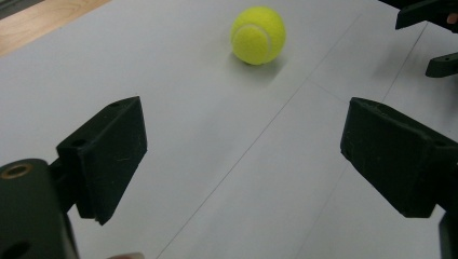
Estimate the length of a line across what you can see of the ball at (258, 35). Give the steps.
Physical size ≈ 6.2 cm
Edges: (231, 35), (285, 35)
Size in pixels = 285 - 231 = 54 px
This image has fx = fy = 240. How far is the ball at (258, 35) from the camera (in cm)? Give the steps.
Depth = focal length * physical size / size in pixels = 240 * 6.2 / 54 = 27.6 cm
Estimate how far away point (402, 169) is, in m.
0.071
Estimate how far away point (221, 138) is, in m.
0.251
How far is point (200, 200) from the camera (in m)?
0.217
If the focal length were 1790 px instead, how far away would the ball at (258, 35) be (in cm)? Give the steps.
Depth = focal length * physical size / size in pixels = 1790 * 6.2 / 54 = 205.5 cm
